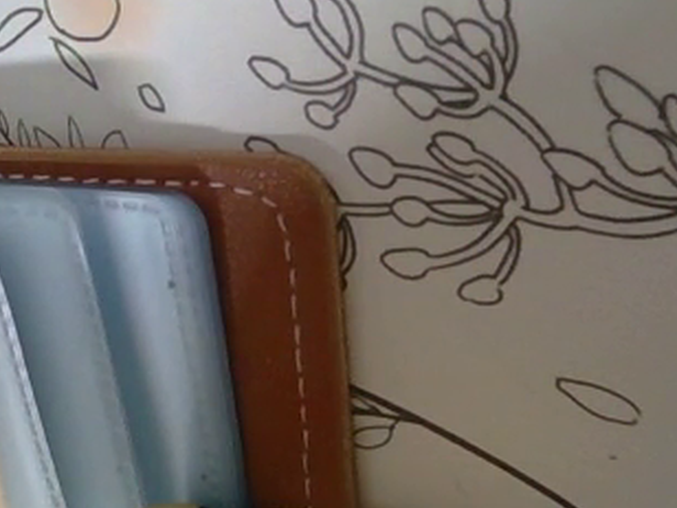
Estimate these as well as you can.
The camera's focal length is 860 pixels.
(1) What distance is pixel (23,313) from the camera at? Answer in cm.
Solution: Pixel (23,313) sits about 8.3 cm away.
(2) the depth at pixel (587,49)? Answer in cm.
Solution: Its depth is about 6.4 cm.
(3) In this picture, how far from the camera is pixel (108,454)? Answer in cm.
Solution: I'd estimate 8.9 cm.
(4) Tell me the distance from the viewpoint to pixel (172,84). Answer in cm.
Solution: Approximately 7.9 cm.
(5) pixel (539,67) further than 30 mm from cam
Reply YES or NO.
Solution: YES
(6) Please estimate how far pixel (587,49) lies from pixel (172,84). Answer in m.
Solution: About 0.037 m.
